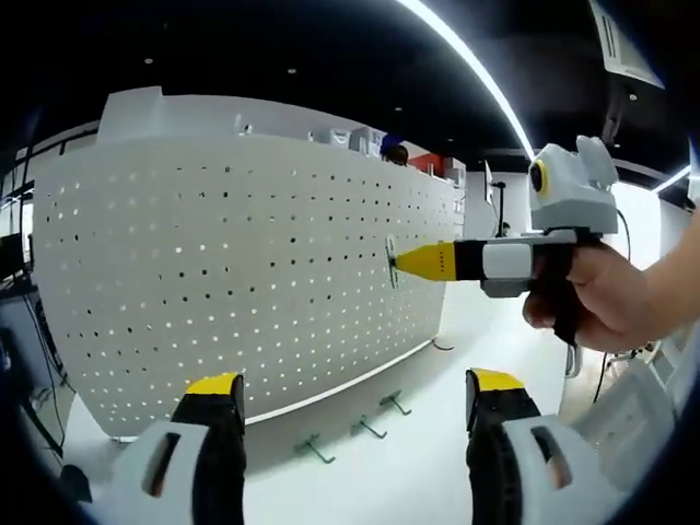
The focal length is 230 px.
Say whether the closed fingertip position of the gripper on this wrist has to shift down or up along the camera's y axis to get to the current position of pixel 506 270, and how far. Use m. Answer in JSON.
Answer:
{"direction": "up", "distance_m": 0.049}

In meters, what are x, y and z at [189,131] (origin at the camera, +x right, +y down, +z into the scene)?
(-1.803, -1.500, 1.742)

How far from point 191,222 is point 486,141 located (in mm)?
4917

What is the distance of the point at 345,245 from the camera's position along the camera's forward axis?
30.6 cm

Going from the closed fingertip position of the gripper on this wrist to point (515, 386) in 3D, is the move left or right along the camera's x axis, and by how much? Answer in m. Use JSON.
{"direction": "right", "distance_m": 0.073}

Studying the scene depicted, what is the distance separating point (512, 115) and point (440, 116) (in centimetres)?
122.0

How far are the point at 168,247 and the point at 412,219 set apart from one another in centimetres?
35.9

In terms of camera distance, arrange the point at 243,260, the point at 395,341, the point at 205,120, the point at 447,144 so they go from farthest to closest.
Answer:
the point at 447,144 > the point at 205,120 > the point at 395,341 > the point at 243,260

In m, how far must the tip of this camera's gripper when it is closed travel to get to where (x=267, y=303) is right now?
0.161

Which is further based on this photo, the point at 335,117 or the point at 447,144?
the point at 447,144

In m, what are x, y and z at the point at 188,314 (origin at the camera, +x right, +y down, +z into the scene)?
(-0.173, 0.049, 0.195)

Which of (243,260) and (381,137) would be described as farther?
(381,137)

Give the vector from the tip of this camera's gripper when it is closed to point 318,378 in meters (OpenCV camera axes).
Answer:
(-0.050, 0.121, 0.201)

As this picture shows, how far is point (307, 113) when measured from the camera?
2560mm

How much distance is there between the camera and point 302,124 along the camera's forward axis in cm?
256.1

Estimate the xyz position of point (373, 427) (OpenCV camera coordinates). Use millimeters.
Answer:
(30, 233, 280)

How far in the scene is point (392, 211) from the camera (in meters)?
0.349

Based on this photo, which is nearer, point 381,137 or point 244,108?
point 244,108

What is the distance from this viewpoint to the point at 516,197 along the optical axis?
413.7 cm

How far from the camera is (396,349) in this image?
0.438 m

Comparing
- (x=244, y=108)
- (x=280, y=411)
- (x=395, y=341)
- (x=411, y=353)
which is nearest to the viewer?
(x=280, y=411)

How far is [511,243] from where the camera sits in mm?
113

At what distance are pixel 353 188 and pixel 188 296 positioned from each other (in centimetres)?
24.0

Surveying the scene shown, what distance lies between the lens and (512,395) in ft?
0.220

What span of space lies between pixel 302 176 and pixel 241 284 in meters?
0.139

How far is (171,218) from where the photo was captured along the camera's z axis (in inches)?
6.62

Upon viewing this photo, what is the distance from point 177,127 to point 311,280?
2.784 metres
